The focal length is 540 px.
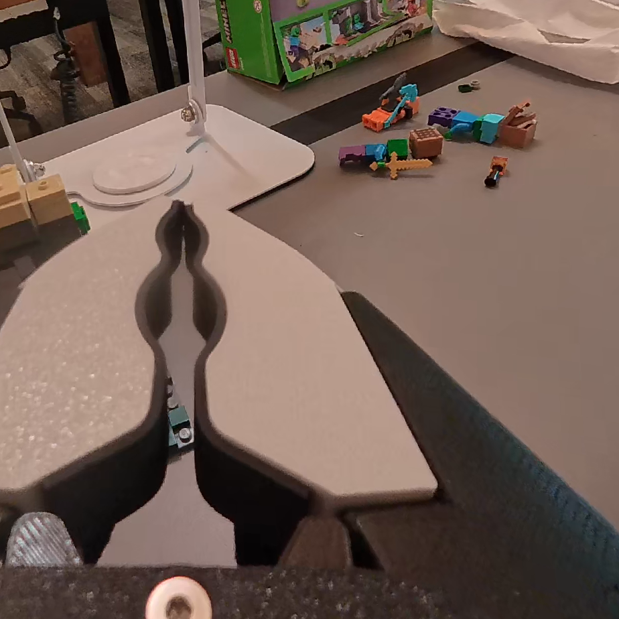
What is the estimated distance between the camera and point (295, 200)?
346 millimetres

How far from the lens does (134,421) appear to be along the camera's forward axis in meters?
0.07

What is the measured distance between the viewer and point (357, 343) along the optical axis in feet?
0.29

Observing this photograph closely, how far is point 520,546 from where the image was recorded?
2.72 inches

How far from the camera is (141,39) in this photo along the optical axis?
2.92 m

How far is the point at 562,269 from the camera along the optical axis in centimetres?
29.3

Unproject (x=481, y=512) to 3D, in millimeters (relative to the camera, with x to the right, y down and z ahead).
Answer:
(18, 22, 71)

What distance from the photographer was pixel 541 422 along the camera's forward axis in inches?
9.16

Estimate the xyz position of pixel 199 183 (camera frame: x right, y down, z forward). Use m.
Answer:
(-0.077, -0.089, 0.361)

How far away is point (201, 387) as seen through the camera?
7.8cm

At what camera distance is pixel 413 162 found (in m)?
0.36

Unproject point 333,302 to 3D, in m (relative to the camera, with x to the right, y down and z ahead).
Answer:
(0.003, -0.002, 0.097)
